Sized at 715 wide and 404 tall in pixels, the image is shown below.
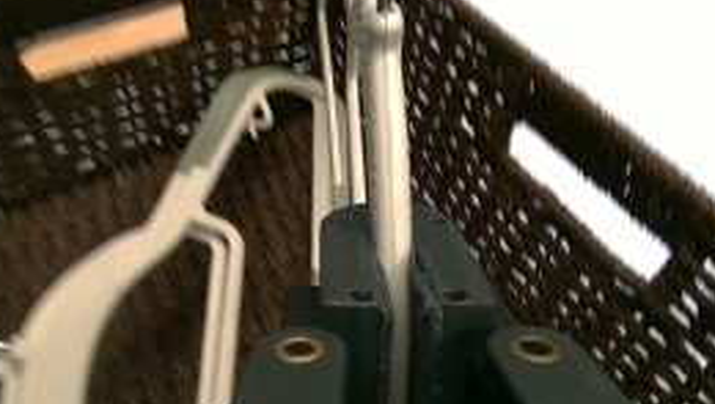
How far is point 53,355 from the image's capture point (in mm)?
184

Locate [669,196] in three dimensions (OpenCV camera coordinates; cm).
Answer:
(10.2, -0.2, 20.1)

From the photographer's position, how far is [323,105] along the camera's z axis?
0.358 m

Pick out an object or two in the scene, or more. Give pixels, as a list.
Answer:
- white hanger [386,138]

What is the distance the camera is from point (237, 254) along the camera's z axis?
0.252 metres

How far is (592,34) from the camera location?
462 mm

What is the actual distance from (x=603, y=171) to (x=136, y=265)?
173 mm

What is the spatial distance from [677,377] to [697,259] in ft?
0.174

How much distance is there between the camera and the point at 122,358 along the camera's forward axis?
10.18 inches

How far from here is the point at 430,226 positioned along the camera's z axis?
10.5 cm

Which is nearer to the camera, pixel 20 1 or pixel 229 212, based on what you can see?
pixel 20 1

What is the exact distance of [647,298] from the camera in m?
0.224

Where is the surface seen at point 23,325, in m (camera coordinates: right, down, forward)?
(-0.153, 0.057, 0.262)

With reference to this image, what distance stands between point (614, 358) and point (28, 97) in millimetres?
282

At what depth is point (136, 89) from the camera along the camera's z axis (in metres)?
0.302

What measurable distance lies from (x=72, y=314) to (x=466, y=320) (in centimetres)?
15.9

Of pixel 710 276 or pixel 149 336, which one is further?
pixel 149 336
